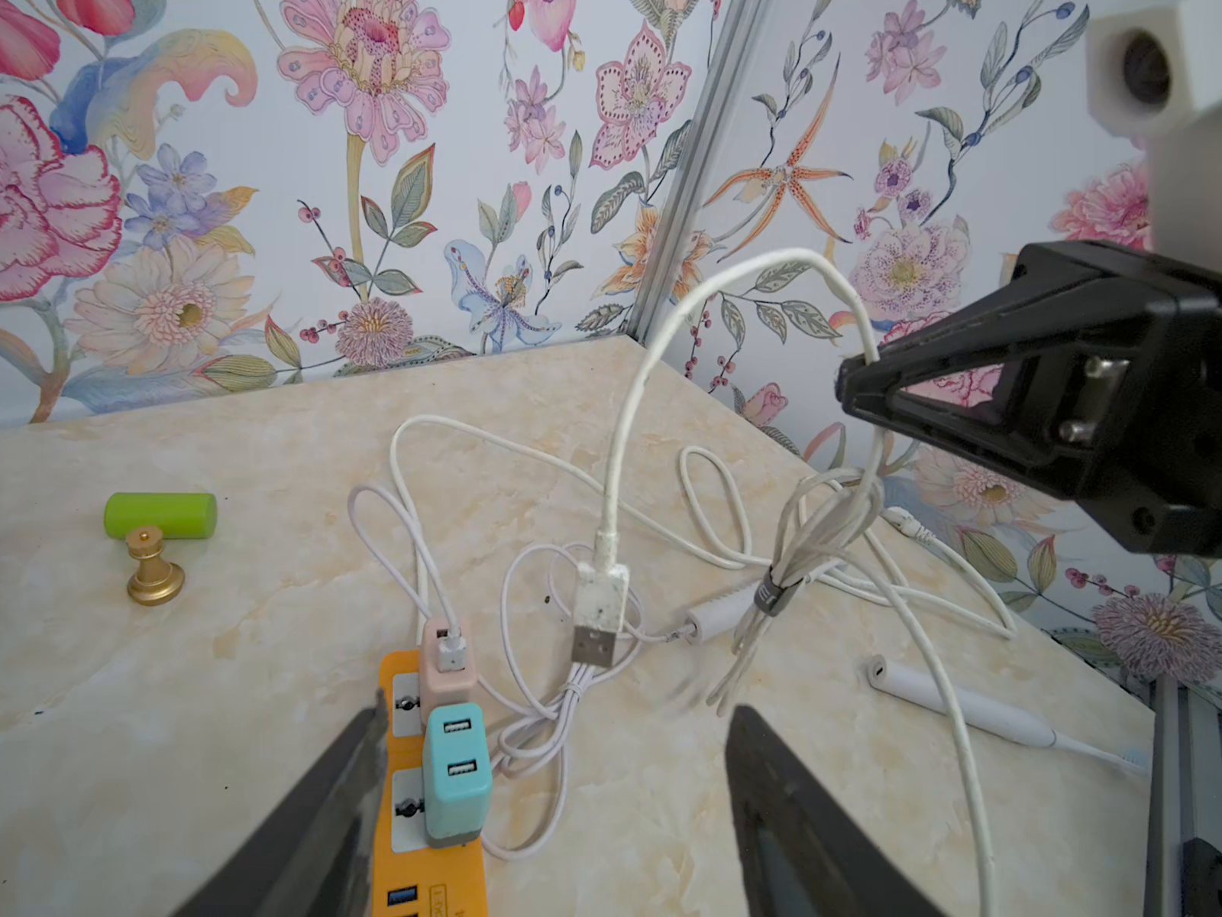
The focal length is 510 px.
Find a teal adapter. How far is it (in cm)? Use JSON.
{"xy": [457, 753], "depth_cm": 22.6}
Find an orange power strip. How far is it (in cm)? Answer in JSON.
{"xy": [426, 883], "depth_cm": 22.6}
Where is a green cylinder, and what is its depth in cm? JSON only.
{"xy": [182, 513], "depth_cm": 34.9}
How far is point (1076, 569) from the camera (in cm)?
55.4
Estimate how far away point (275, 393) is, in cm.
51.2
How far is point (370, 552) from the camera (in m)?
0.395
